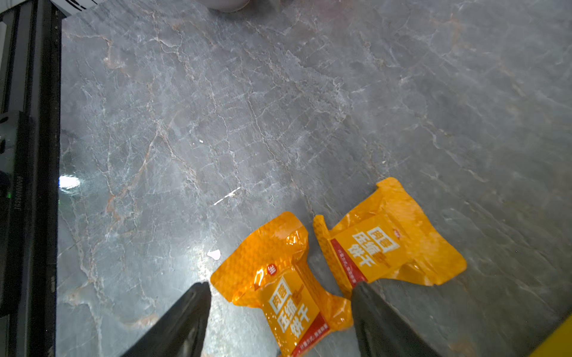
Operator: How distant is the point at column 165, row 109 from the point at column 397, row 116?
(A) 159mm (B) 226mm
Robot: B
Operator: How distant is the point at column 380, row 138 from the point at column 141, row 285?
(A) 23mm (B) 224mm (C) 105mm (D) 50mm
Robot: B
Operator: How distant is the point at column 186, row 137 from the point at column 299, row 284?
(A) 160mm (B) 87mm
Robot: A
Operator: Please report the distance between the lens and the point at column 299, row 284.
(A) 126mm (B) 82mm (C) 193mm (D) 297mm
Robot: A
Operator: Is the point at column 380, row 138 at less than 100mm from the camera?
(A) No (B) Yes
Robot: A
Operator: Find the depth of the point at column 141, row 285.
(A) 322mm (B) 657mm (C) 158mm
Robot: C
